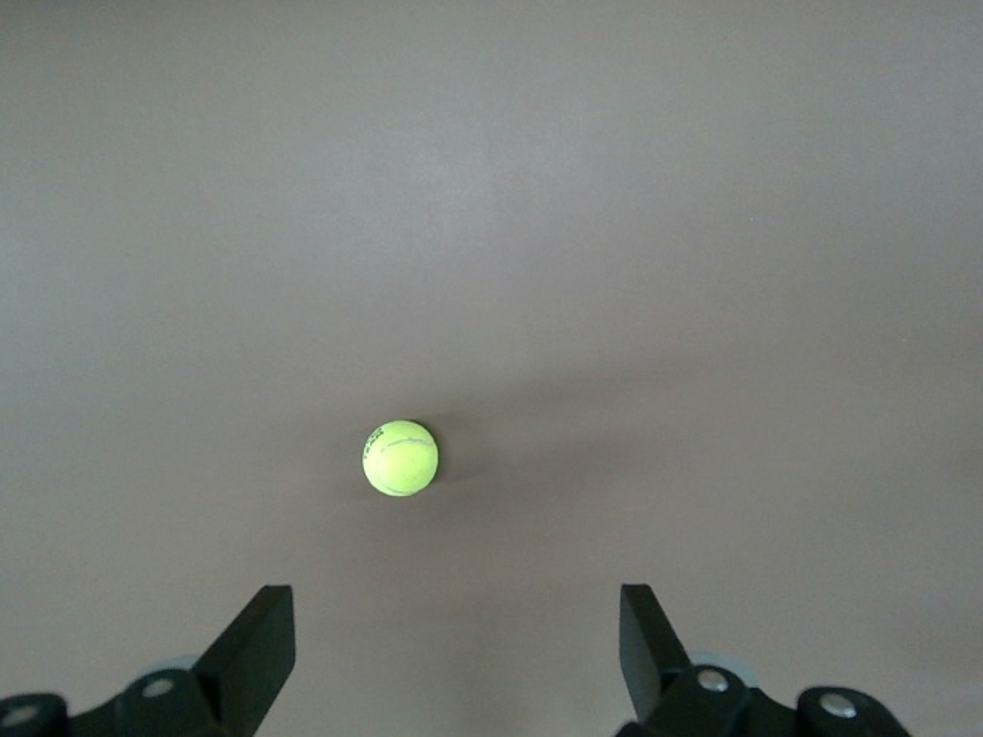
To be in line with the yellow-green tennis ball, the fingertips should slide 7 cm left.
Ignoring sideways offset, the yellow-green tennis ball is ahead of the fingertips along the tool axis by 33 cm.
